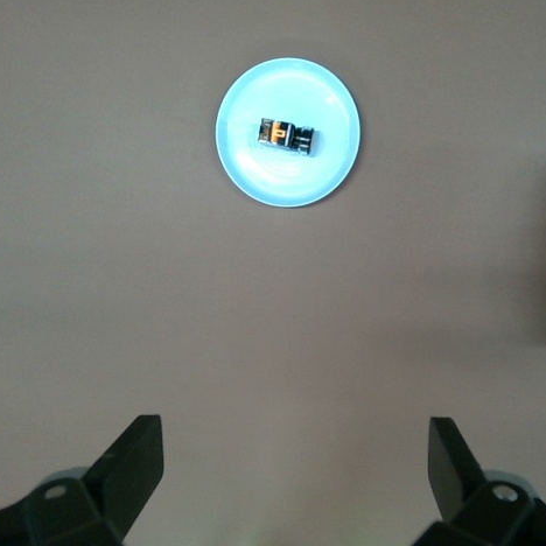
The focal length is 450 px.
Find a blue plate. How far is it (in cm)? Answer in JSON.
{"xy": [288, 90], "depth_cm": 57.7}
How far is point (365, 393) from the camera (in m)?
0.63
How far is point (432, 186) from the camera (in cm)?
58.8
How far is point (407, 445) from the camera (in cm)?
63.9
